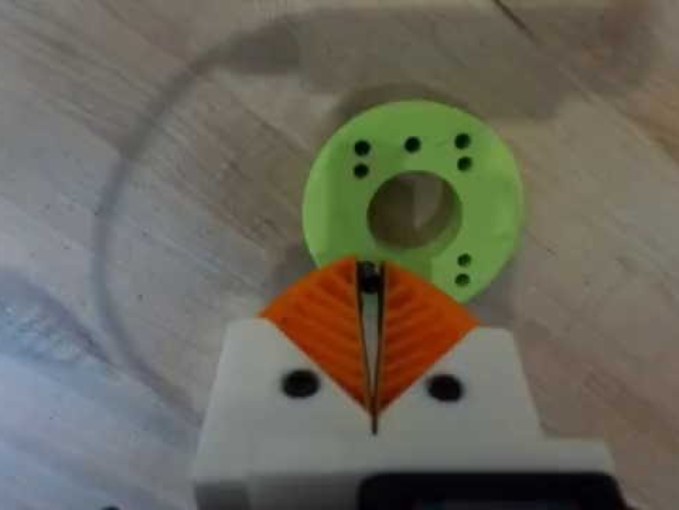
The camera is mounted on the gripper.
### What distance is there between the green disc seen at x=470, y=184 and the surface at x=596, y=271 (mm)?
Looks like 81 mm.

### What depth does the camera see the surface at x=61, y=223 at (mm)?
Its depth is about 222 mm.

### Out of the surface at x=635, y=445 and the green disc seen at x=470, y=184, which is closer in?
The green disc seen at x=470, y=184 is closer to the camera.

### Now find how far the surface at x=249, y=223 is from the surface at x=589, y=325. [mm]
They're about 165 mm apart.

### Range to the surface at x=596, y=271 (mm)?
It's roughly 232 mm from the lens.

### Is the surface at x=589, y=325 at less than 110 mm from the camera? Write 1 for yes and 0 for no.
0

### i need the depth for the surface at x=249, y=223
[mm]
Looks like 223 mm.

